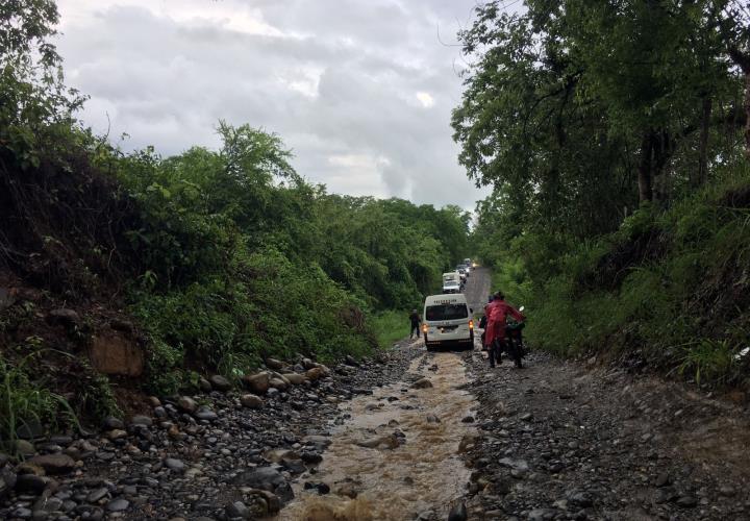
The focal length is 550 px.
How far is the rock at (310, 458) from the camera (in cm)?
632.0
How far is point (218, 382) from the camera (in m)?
8.488
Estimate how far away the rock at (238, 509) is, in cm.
466.0
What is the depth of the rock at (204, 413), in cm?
729.3
